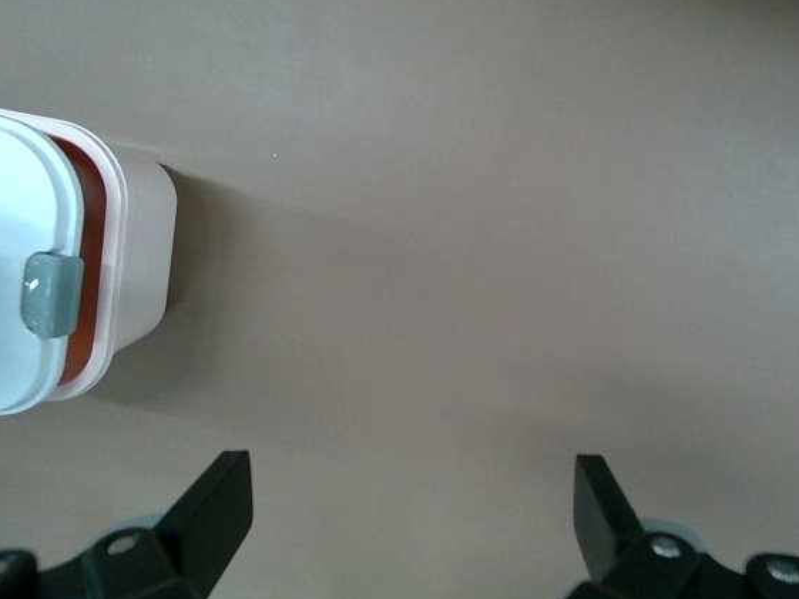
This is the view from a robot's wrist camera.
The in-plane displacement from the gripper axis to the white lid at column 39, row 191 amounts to 29.9 centimeters to the left and 8.8 centimeters up.
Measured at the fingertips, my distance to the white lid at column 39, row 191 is 40.6 centimeters.
